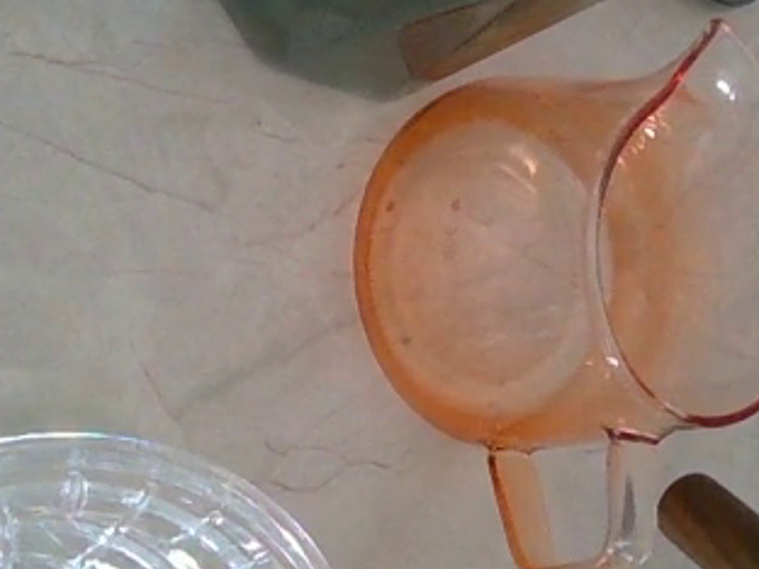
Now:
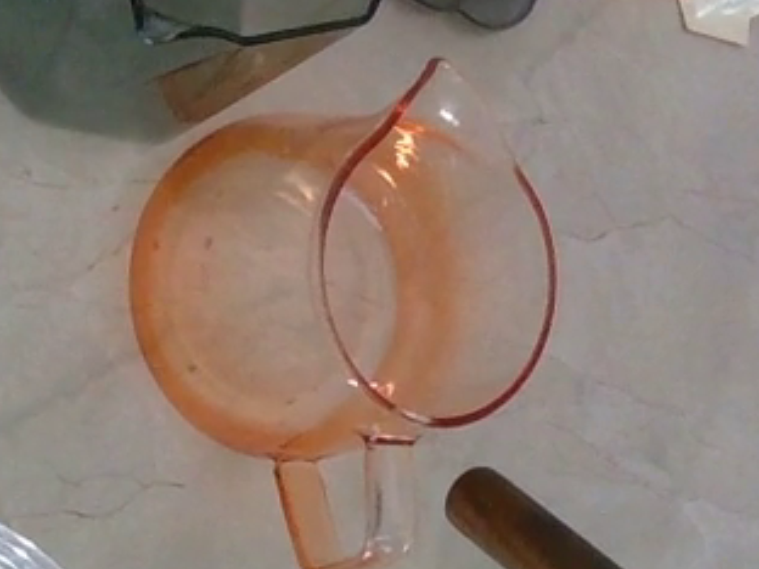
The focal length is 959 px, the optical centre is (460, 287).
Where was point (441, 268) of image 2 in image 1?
[665, 257]
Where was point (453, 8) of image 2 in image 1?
out of view
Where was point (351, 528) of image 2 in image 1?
[550, 528]
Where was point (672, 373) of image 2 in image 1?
out of view
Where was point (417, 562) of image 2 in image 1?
out of view
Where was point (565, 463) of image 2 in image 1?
out of view
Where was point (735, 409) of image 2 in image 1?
out of view
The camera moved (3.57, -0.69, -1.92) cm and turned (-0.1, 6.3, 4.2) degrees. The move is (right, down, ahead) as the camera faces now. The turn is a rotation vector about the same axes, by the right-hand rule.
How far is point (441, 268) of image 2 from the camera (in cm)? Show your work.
Match in image 1: (665, 257)
Lens distortion: small
Without the rotation = (665, 257) rotated by (0.1, -6.3, -4.2) degrees = (554, 245)
Parallax in x = 554 − 441 = 113 px
Pixels from centre = 554 − 460 = 94 px
Depth = (focal length × move right − pixels from centre × move ahead) ÷ parallax = (959 × 3.57 − 94 × (-1.92)) ÷ 113 = (3423.63 − (-180.48)) ÷ 113 = 3604.11 ÷ 113 = 31.9 cm
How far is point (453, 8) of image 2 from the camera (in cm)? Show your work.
Match in image 1: out of view, so can't triangulate
Depth by eye ≈ 33.9 cm
